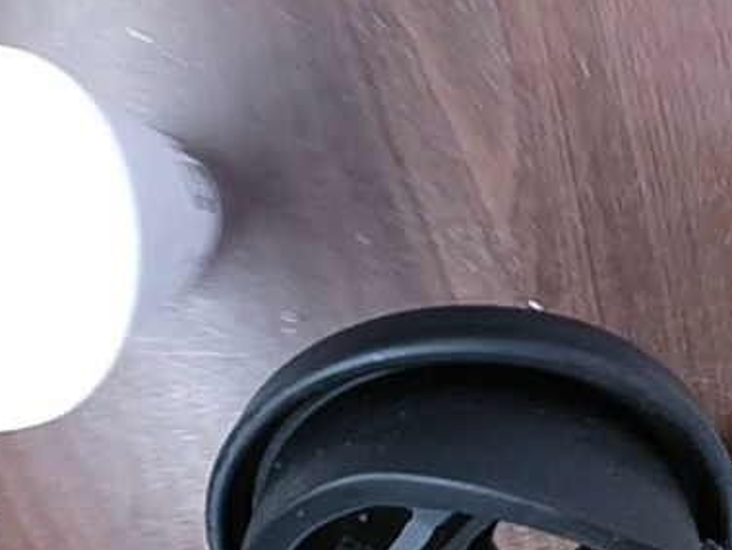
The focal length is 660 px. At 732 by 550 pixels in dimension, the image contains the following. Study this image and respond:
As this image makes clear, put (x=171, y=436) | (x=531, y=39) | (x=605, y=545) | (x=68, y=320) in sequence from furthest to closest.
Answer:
(x=171, y=436) > (x=531, y=39) > (x=68, y=320) > (x=605, y=545)

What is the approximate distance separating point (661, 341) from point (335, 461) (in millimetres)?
200

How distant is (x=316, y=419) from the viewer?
8.5 centimetres

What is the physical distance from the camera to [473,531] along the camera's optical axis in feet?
0.25

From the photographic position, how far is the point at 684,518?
0.242 feet

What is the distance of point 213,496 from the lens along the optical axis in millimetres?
94

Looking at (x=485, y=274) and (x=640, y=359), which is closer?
(x=640, y=359)

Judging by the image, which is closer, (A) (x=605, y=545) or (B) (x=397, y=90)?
(A) (x=605, y=545)

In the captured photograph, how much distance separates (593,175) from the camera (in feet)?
0.75

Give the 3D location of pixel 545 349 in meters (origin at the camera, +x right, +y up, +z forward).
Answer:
(0.021, -0.009, 0.077)

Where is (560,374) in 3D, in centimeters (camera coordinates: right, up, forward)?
(2.4, -1.3, 8.0)

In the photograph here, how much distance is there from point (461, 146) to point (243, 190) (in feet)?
0.27

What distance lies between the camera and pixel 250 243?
24.1 cm

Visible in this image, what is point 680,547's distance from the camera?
6.9 centimetres

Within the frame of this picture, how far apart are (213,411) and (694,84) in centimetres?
22.6

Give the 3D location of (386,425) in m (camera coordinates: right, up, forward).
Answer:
(0.002, -0.018, 0.077)

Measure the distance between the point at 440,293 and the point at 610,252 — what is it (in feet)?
0.22

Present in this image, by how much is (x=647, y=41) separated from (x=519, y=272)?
0.332 ft

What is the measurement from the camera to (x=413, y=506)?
7.0 cm

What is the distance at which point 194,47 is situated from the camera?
23.2 cm

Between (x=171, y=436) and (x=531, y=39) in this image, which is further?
(x=171, y=436)

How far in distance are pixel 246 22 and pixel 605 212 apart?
0.496ft

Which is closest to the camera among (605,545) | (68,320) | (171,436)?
(605,545)
